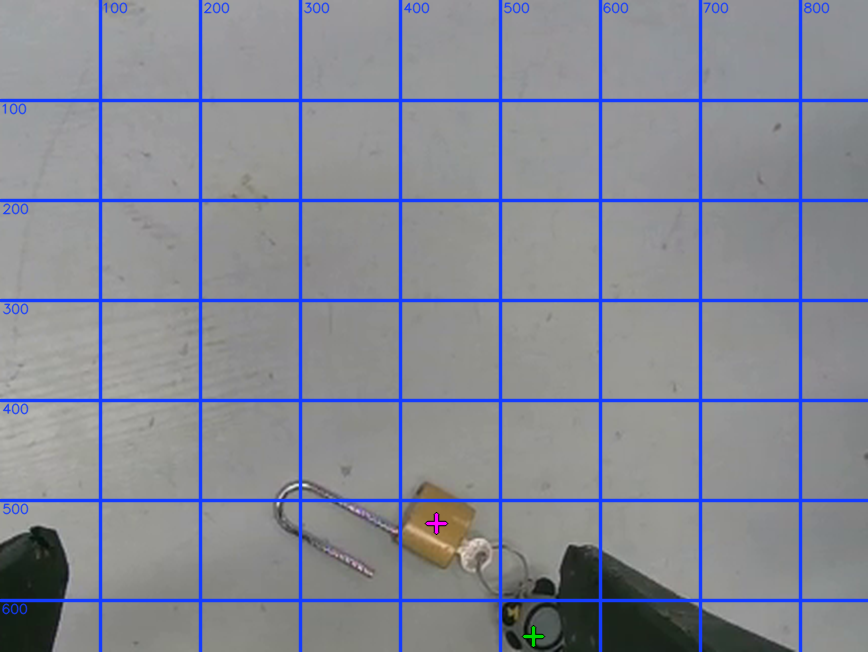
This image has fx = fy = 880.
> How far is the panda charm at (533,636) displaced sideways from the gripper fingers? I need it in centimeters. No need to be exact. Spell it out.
Right: nine centimetres.
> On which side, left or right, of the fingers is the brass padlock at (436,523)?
Right.
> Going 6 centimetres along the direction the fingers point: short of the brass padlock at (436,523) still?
Yes.
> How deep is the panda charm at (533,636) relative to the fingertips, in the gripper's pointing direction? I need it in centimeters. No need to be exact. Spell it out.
Ten centimetres.
